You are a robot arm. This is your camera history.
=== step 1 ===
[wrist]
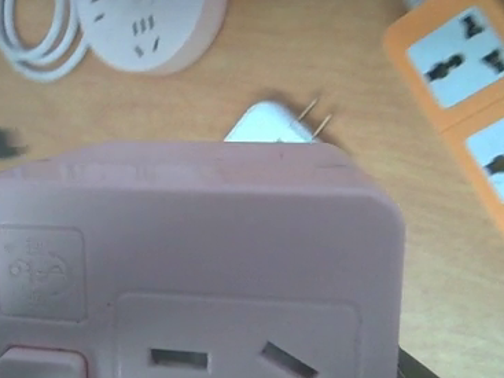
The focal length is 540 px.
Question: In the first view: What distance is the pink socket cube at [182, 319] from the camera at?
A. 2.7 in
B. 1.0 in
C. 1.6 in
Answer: A. 2.7 in

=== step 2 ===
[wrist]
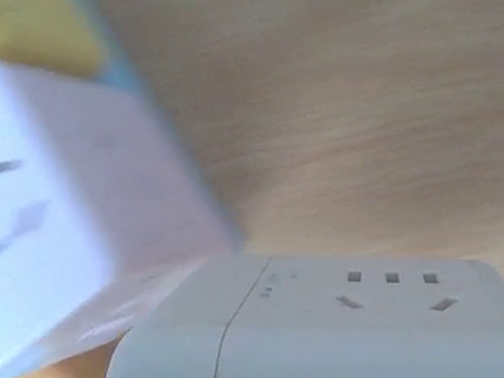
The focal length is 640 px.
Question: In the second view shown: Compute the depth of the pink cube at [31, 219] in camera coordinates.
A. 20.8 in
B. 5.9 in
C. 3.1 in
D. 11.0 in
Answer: B. 5.9 in

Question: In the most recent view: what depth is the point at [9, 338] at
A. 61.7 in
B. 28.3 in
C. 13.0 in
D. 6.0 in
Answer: D. 6.0 in

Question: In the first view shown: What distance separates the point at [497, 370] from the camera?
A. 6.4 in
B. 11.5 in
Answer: B. 11.5 in

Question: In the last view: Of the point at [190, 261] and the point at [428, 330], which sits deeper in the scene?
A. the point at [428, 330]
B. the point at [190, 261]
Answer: B. the point at [190, 261]

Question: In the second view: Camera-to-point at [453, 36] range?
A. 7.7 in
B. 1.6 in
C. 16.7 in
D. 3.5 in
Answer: A. 7.7 in

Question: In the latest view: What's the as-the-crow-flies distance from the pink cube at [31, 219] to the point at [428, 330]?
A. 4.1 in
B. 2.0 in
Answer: A. 4.1 in

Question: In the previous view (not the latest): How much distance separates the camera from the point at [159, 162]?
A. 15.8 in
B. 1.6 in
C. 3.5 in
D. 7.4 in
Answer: C. 3.5 in

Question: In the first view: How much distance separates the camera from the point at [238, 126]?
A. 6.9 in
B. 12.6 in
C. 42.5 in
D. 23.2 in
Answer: B. 12.6 in

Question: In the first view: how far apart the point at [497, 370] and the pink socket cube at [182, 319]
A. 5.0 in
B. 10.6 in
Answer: B. 10.6 in

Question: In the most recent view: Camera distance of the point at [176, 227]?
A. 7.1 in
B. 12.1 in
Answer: A. 7.1 in

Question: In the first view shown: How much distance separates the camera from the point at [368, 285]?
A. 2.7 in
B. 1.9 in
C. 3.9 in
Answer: A. 2.7 in

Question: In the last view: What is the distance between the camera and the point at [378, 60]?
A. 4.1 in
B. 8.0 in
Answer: B. 8.0 in

